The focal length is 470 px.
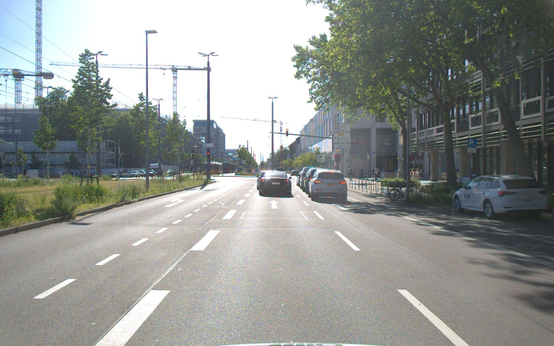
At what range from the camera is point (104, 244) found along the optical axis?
9.42 meters

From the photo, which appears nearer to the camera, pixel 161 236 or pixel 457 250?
pixel 457 250

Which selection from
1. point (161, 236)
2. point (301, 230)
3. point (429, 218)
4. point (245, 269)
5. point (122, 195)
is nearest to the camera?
point (245, 269)

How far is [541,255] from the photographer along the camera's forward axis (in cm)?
885

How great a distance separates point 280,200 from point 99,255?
15639 mm

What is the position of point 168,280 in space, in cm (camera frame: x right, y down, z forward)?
(-158, 147, 655)

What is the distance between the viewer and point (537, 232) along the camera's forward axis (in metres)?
12.6

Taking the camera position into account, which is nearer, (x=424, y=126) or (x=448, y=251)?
(x=448, y=251)

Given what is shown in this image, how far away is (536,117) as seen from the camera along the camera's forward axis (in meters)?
28.0

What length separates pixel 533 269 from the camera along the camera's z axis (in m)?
7.50

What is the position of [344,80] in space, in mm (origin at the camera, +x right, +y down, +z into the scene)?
(4597, -6196, 33868)

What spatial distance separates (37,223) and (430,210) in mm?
14602

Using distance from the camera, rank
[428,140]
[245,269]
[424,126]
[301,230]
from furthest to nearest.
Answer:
[424,126] → [428,140] → [301,230] → [245,269]

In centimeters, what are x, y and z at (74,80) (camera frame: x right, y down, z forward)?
(-877, -361, 1967)

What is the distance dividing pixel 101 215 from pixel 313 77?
2173 centimetres

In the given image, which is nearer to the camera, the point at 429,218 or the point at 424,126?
the point at 429,218

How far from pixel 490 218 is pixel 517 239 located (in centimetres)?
528

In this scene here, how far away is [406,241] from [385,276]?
3.78 meters

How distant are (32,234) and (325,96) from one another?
2382cm

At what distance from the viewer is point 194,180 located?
4114 cm

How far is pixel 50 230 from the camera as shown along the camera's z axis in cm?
1149

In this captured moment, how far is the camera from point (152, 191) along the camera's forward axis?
25.2 metres

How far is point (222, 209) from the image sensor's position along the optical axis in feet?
59.9
